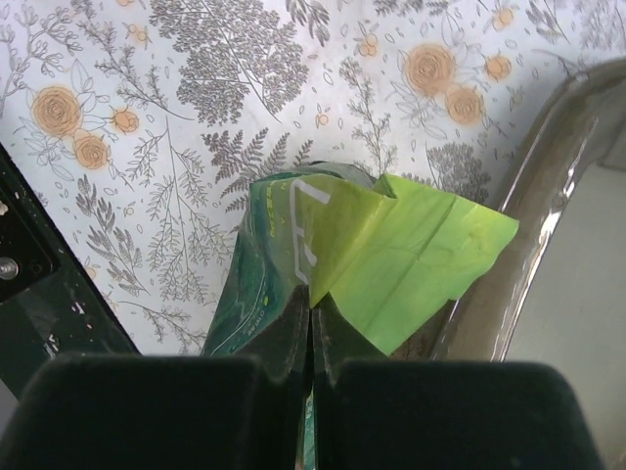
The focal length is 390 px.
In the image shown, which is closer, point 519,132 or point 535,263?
point 535,263

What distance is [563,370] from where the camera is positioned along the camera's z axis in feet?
1.142

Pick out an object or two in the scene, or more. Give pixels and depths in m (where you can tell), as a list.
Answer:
- litter box [562,166]: 0.236 m
- green bag [391,245]

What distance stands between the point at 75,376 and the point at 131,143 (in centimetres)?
32.2

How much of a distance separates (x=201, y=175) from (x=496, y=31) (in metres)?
0.263

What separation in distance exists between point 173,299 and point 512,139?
0.318 m

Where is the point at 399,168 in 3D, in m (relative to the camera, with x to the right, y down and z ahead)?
(0.071, -0.058, 0.319)

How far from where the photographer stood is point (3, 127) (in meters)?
0.312

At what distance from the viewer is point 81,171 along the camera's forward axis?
1.043 ft

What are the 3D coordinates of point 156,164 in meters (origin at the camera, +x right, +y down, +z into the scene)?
(-0.130, -0.062, 0.317)

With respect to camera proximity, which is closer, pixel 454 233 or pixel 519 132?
pixel 454 233

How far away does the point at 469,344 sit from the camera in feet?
0.831

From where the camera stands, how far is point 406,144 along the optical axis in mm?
316

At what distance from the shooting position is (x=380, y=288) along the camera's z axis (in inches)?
6.11

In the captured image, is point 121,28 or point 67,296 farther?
point 67,296

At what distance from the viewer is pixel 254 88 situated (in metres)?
0.308

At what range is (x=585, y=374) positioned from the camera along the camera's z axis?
0.348 metres

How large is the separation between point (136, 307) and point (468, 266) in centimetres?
28.8
